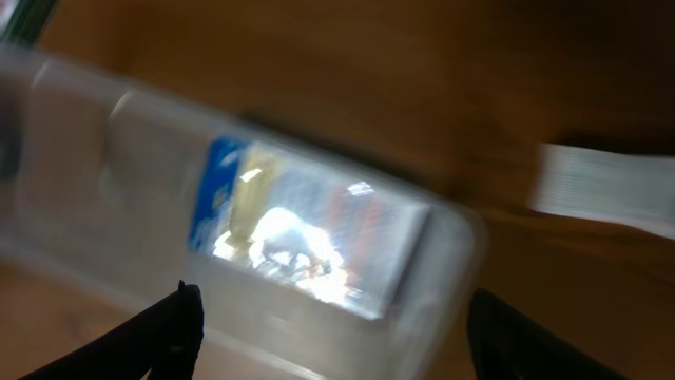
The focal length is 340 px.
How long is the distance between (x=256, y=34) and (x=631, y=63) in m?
0.283

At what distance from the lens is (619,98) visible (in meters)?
0.251

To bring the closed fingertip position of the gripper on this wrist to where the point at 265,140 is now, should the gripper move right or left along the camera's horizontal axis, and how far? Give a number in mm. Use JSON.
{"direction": "left", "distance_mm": 58}

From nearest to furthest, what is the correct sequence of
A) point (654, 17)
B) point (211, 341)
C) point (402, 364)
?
1. point (654, 17)
2. point (402, 364)
3. point (211, 341)

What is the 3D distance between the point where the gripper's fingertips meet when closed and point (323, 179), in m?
0.181

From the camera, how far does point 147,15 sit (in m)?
0.286

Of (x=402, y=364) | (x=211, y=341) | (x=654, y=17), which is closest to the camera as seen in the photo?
(x=654, y=17)

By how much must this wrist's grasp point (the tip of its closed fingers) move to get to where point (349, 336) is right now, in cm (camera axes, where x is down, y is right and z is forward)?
(10.0, 1.4, 21.7)

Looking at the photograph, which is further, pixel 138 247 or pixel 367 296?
pixel 138 247

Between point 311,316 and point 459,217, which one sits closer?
point 459,217

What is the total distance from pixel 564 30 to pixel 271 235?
270 mm

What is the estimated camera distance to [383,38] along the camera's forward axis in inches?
10.47

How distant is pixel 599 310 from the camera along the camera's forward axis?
0.279 metres

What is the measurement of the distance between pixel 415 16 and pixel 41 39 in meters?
0.325

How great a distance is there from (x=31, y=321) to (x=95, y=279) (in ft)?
0.319

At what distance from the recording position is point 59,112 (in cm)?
31.2

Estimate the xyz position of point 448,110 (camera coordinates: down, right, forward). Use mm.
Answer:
(-61, 90, 268)

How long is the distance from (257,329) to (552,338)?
30.0 cm

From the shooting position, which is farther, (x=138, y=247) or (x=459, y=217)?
(x=138, y=247)

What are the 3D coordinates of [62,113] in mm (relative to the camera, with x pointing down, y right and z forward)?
(-69, -250, 312)

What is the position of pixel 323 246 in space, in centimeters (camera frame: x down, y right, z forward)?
(4.8, -0.9, 28.3)

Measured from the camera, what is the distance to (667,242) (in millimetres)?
263

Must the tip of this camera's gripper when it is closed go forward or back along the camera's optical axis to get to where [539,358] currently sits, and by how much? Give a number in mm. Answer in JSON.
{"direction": "back", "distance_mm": 32}

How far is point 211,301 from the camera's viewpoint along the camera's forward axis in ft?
1.065

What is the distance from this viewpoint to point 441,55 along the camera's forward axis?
0.859 ft

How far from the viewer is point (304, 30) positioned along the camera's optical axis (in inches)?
10.72

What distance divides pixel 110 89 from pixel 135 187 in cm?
9.0
